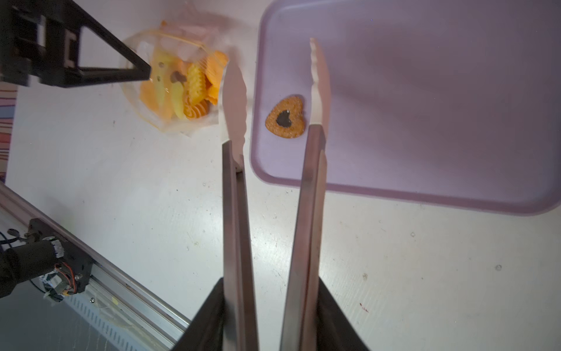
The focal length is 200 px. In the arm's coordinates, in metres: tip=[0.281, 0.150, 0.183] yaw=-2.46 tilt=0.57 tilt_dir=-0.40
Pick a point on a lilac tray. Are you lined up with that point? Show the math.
Lilac tray: pixel (424, 91)
Spot straight below the gripper: (311, 221)
Gap right in the image ~ 0.128 m
Gap up in the image ~ 0.146 m
Image right, in the arm's axes = (cos(yaw), sin(yaw)) = (cos(-2.46), sin(-2.46)) = (-0.777, -0.630)
Image up, in the arm's axes = (-sin(yaw), cos(yaw)) = (0.630, -0.777)
Move = gap right * image right + gap up * image up = 0.128 * (-0.777, -0.630) + 0.146 * (0.630, -0.777) = (-0.007, -0.194) m
New position = tip + move = (0.281, 0.150) + (-0.007, -0.194) = (0.274, -0.044) m
Distance to move = sqrt((-0.007)**2 + (-0.194)**2) = 0.194 m
Lined up (within 0.02 m)? 0.194 >= 0.02, so no
